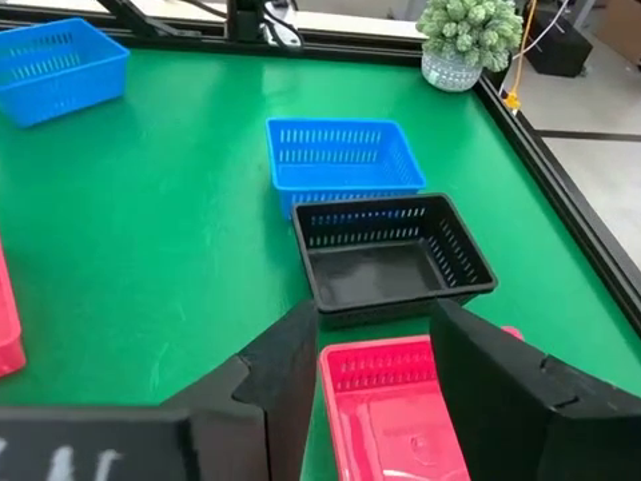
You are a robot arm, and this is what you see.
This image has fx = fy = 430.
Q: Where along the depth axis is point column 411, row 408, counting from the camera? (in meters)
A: 0.320 m
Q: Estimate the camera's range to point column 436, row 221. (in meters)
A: 0.412 m
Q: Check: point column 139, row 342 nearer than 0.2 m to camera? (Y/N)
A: N
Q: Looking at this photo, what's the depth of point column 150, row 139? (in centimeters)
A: 49.5 cm
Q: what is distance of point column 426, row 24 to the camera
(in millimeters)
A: 602 mm
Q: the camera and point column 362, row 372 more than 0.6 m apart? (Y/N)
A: N
